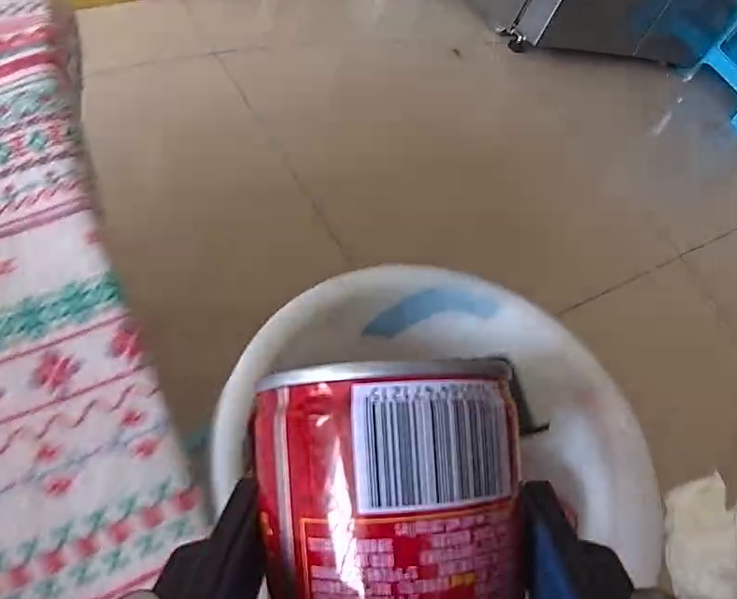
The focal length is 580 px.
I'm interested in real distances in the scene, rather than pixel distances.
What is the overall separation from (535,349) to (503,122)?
762 mm

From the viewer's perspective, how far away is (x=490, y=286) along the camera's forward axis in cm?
25.9

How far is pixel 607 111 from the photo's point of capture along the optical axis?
1.12 m

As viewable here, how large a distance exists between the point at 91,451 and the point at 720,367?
882 mm

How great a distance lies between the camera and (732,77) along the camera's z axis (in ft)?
4.67

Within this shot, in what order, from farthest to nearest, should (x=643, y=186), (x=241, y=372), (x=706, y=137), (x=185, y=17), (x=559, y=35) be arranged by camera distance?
1. (x=706, y=137)
2. (x=559, y=35)
3. (x=643, y=186)
4. (x=185, y=17)
5. (x=241, y=372)

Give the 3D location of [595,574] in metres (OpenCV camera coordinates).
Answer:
(0.037, 0.044, 0.080)

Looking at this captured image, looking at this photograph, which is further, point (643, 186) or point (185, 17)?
point (643, 186)

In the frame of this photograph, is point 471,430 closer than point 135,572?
Yes

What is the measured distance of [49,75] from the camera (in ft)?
0.81

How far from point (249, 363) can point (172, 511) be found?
0.06 m

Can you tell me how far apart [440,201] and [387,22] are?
496 millimetres

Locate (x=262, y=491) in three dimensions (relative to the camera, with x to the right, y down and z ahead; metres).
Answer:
(-0.020, 0.034, 0.099)

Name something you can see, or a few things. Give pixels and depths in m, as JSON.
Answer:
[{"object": "bin", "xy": [614, 435], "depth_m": 0.241}]

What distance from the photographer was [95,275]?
0.630 ft

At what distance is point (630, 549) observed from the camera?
21.2cm

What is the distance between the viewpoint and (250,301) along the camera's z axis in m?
0.58

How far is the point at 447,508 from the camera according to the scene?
0.09 meters
